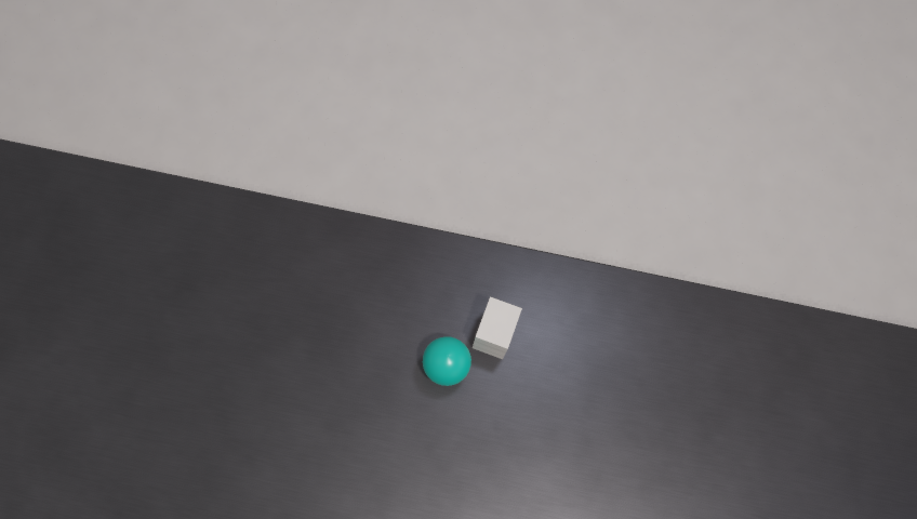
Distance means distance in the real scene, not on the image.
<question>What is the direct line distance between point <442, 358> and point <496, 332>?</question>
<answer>2.0 in</answer>
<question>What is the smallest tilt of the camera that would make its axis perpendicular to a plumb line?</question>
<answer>70 degrees</answer>
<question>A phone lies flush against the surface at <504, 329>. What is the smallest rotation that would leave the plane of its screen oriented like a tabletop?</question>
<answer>0 degrees</answer>
